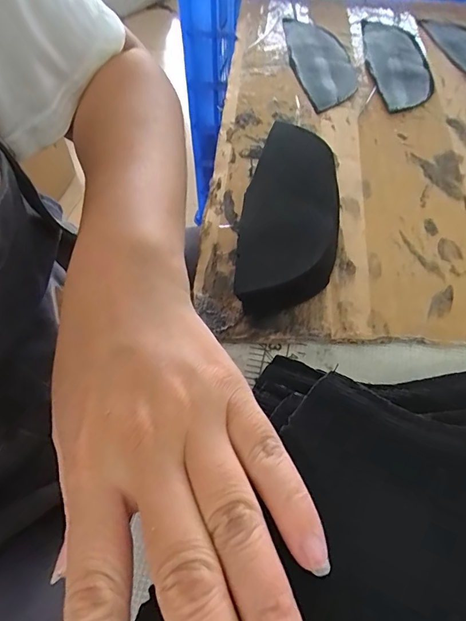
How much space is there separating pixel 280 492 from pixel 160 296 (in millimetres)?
85

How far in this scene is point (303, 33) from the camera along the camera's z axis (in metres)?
0.370

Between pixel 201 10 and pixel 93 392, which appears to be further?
pixel 201 10

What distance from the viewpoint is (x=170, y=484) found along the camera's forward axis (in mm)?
128

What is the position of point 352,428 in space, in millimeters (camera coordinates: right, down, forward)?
(42, 42, 151)

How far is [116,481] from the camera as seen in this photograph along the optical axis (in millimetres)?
134

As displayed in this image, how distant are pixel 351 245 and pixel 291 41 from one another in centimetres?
23.1

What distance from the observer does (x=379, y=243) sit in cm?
23.2

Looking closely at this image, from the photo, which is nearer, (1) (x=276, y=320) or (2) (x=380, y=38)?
(1) (x=276, y=320)

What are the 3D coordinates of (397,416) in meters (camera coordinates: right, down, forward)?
(0.058, 0.037, 0.151)

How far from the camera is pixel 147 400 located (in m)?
0.142

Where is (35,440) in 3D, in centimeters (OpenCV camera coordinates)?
(-13.4, 8.8, 29.0)

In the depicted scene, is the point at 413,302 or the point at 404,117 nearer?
the point at 413,302

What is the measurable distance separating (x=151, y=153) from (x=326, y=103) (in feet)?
0.498

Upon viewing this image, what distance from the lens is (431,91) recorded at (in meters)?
0.324

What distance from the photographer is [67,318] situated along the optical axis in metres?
0.174

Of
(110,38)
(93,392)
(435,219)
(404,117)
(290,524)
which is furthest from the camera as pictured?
(404,117)

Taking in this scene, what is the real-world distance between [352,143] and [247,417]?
215 mm

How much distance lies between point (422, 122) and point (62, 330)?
0.270 meters

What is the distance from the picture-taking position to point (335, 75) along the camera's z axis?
0.329 metres

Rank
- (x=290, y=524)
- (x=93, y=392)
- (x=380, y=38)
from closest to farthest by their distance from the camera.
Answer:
(x=290, y=524) < (x=93, y=392) < (x=380, y=38)

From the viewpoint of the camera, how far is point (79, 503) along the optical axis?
130 millimetres

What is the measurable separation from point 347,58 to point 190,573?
0.371 m
